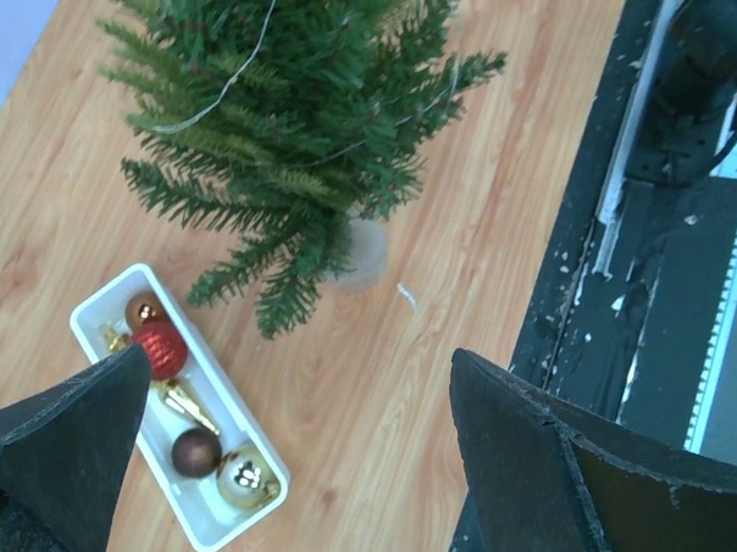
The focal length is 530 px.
(1) Which way should the dark brown ball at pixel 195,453 slide to reach the farther side edge of the photo, left or right?
Solution: right
(2) Relative to the white tray at pixel 214,523, is steering to the right a move away from or toward it?
Solution: away from
